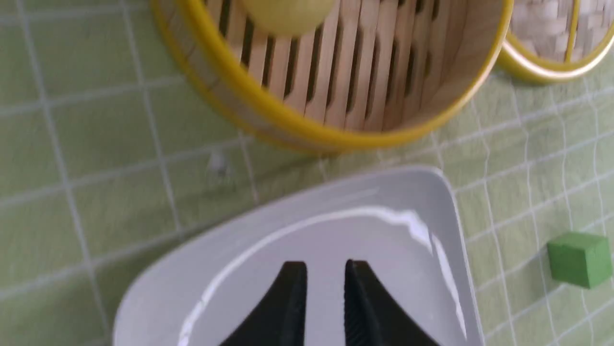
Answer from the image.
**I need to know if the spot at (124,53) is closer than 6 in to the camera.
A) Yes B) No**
B) No

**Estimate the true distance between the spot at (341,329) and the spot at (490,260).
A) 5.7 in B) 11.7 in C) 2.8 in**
A) 5.7 in

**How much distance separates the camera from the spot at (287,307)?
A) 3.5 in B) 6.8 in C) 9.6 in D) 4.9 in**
A) 3.5 in

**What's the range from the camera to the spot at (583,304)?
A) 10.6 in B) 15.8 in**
B) 15.8 in

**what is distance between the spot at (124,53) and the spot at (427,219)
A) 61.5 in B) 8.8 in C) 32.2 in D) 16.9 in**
B) 8.8 in

